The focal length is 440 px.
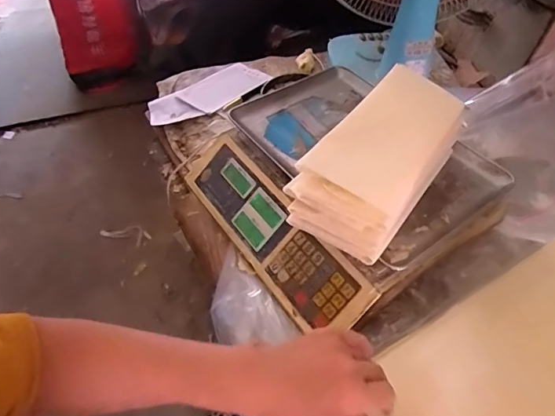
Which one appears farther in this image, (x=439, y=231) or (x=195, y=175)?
(x=195, y=175)

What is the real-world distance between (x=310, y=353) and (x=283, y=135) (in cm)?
33.8

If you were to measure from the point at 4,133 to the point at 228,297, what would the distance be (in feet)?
4.286

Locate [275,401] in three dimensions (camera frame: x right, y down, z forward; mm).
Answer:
(-1, 152, 360)

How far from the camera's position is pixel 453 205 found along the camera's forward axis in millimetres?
553

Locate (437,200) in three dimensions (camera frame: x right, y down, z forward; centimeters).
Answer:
(19.9, -1.0, 55.5)

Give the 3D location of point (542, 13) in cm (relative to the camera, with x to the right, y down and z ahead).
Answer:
(44.7, -32.9, 73.8)

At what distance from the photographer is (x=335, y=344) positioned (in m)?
0.369

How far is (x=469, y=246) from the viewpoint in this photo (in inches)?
23.71

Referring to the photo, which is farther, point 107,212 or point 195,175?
point 107,212

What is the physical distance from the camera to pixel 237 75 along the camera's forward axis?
906mm

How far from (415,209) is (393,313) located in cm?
13.2

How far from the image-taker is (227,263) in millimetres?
591

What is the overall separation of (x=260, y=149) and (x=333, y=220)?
0.189 metres

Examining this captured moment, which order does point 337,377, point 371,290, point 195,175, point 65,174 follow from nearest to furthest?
point 337,377
point 371,290
point 195,175
point 65,174

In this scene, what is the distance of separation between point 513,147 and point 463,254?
249 millimetres

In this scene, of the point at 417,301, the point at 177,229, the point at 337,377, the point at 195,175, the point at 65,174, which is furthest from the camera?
the point at 65,174

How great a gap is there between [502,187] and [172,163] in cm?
53.0

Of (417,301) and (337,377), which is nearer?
(337,377)

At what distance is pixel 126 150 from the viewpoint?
147.4cm

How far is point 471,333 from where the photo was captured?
48.5cm

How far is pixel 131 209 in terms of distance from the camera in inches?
49.89

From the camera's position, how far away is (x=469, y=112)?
0.787m
